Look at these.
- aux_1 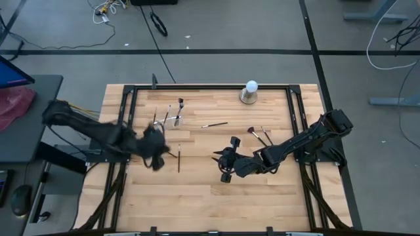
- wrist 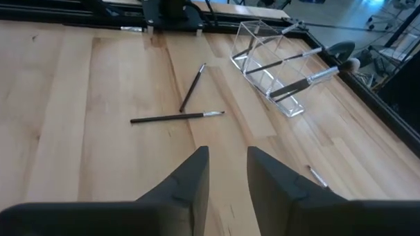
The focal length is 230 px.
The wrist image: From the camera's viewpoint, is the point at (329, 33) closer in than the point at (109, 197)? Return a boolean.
false
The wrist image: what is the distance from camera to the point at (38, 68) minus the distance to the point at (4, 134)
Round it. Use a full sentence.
Relative to the camera, the point at (38, 68) is deeper than the point at (4, 134) by 8 cm.
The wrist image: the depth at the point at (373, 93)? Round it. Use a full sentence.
Seen from the camera, the point at (373, 93) lies at a depth of 47 cm.
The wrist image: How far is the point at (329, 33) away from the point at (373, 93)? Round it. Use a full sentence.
The straight-line distance between the point at (329, 33) and the point at (373, 93) is 308 cm.
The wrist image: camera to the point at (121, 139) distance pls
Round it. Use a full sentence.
Relative to the camera, the point at (121, 139) sits at a depth of 29 cm.
